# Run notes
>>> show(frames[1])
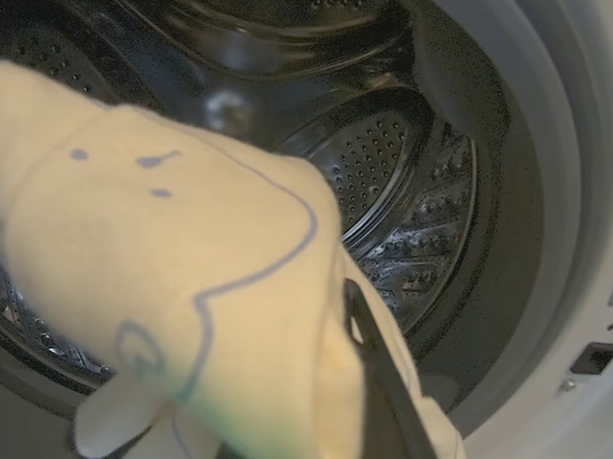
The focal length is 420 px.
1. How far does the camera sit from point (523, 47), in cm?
About 13 cm
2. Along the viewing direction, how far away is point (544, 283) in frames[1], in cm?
About 18 cm
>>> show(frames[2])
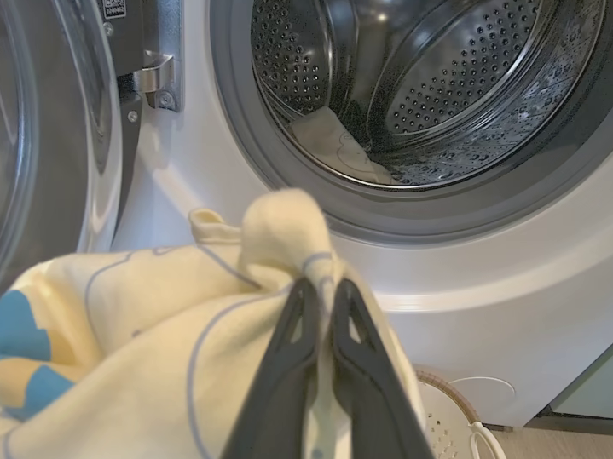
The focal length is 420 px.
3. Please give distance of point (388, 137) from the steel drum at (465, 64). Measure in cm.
About 16 cm
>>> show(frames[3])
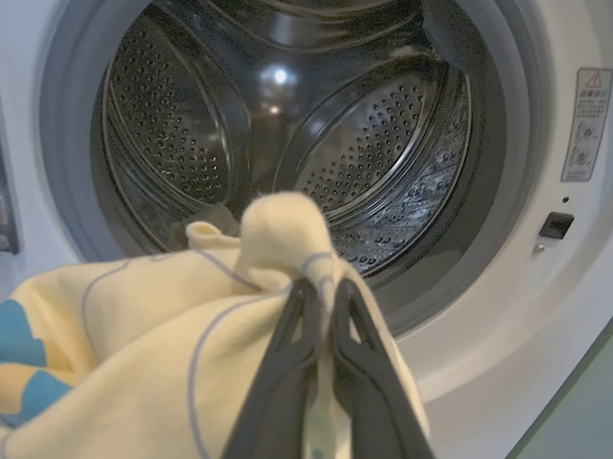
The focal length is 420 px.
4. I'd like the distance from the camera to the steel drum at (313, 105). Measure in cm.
About 58 cm
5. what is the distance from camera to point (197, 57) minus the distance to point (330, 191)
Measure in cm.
About -13 cm
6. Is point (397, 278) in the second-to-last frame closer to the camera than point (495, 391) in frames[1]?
No
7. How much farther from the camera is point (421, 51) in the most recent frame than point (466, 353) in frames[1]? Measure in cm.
32 cm
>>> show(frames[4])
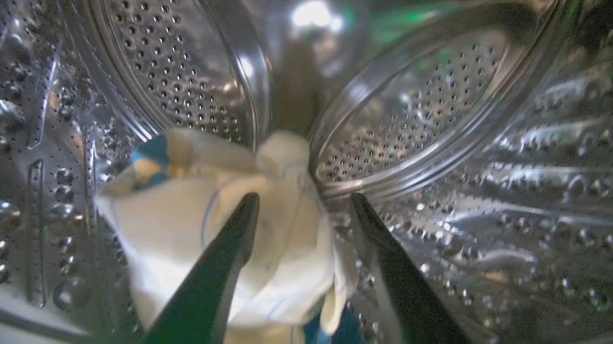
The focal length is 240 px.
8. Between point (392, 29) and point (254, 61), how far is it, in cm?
About 14 cm
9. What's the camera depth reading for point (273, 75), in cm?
About 25 cm
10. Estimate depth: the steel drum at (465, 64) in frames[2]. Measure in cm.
About 61 cm
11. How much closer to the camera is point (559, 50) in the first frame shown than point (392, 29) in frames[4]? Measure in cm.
10 cm
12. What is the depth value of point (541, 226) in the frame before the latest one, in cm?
About 32 cm
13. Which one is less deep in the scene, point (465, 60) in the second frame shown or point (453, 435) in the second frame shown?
Point (453, 435) in the second frame shown
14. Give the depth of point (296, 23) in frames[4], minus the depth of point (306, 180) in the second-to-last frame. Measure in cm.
-43 cm
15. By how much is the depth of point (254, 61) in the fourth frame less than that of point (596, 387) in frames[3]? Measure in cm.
18 cm
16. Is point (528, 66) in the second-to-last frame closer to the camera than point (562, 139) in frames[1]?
No
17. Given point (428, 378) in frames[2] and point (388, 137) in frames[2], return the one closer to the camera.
Point (428, 378) in frames[2]
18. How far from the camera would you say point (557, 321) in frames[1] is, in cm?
About 19 cm
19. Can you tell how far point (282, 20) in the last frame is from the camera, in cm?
About 22 cm
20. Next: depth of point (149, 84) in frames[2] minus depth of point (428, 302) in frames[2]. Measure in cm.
About -14 cm
